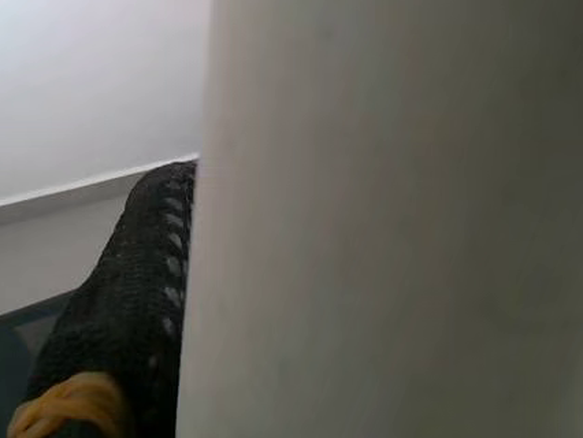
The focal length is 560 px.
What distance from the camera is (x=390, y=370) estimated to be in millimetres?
69

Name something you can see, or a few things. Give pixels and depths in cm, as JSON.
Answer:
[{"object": "leg", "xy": [424, 179], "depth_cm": 6.2}]

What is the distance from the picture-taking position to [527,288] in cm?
6.5

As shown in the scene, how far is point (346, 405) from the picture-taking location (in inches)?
2.98

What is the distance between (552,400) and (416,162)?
0.036 meters

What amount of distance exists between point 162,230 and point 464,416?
0.155 feet

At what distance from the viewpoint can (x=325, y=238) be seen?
0.063 m

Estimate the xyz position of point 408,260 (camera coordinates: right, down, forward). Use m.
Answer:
(0.013, 0.005, 0.064)

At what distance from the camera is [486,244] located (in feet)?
0.208

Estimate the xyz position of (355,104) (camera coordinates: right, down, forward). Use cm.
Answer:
(0.7, -1.3, 6.0)

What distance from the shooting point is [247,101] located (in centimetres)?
6.3

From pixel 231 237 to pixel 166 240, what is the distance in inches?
0.51

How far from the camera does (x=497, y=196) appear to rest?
2.45 inches

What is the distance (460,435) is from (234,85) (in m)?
0.055

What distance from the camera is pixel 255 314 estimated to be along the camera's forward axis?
2.66 inches
